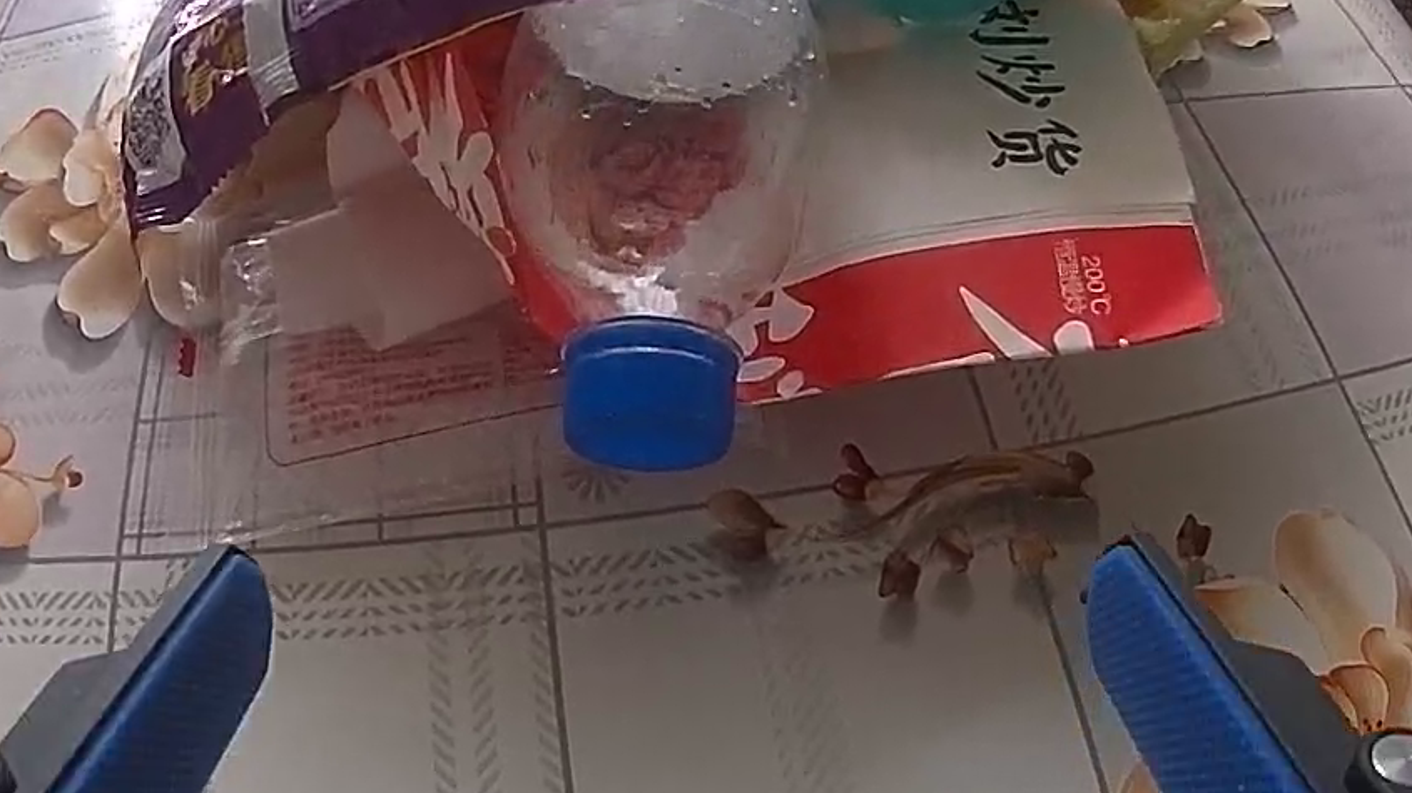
For the blue cap at <649, 391> to get to the red-and-white paper bag at <1013, 212>, it must be dragged across the image to the right.
The vertical direction in the picture that takes the red-and-white paper bag at <1013, 212> to the blue cap at <649, 391> is down.
